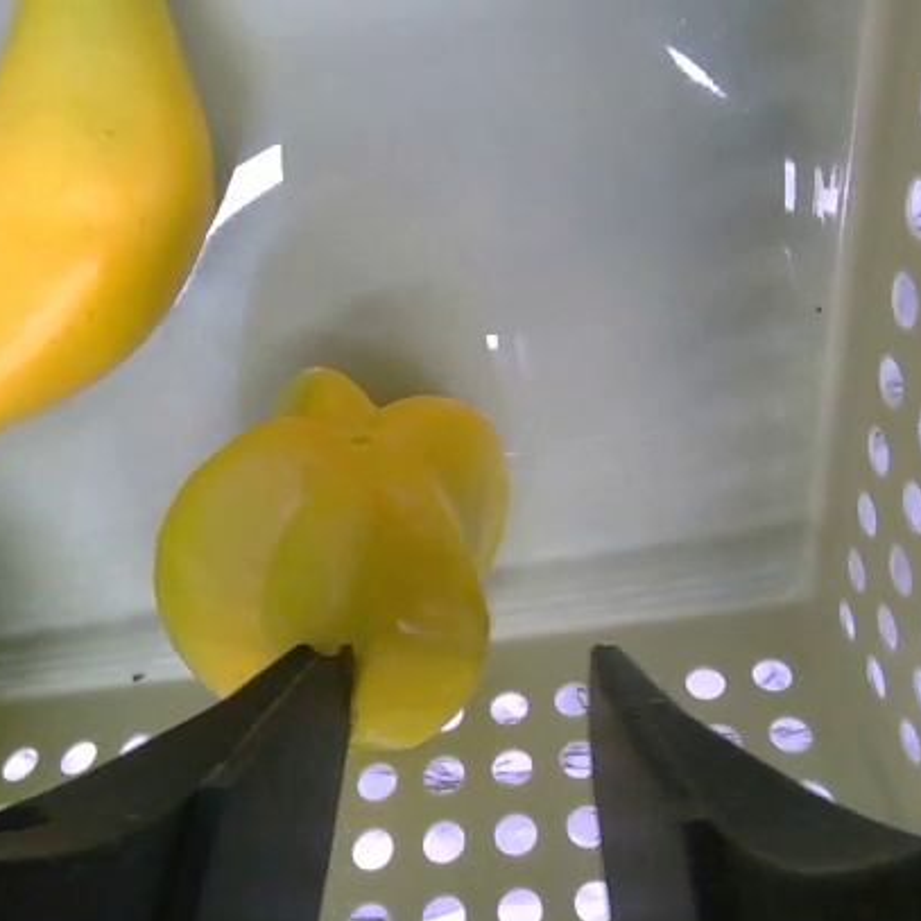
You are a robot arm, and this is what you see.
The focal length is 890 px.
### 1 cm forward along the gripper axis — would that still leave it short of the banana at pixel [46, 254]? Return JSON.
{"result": true}

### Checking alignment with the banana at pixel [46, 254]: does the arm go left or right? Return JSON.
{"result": "left"}

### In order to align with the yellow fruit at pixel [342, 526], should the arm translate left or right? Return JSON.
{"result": "left"}

